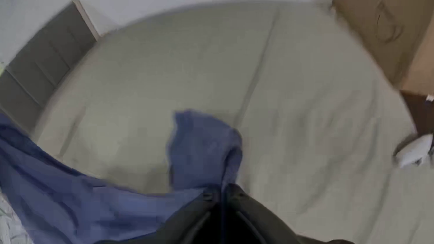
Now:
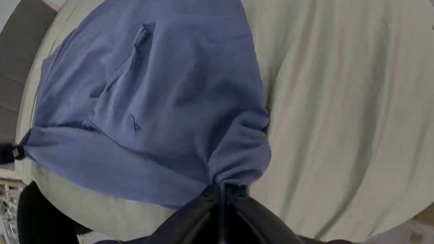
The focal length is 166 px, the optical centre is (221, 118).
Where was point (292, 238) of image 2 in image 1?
on the gripper
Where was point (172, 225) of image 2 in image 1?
on the gripper
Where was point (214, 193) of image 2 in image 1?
on the gripper
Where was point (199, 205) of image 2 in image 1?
on the gripper
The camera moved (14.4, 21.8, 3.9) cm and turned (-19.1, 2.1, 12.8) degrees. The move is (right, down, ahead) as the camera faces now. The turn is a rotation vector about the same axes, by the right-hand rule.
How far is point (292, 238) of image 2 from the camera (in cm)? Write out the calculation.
In image 1: it moves with the camera, so can't triangulate
Depth ≈ 5.2 cm
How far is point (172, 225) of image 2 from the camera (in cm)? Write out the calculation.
In image 1: it moves with the camera, so can't triangulate
Depth ≈ 6.3 cm
